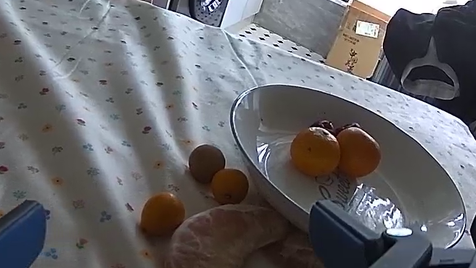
(1) Which side of the small round orange fruit at (313, 149), right or left from the camera's view, can a gripper come in from sideways with no risk of bumping the dull brown round fruit at (207, 160)?
Solution: Right
(2) In the camera image, is it false that the dull brown round fruit at (207, 160) isn't on the small round orange fruit at (313, 149)'s right?
Solution: No
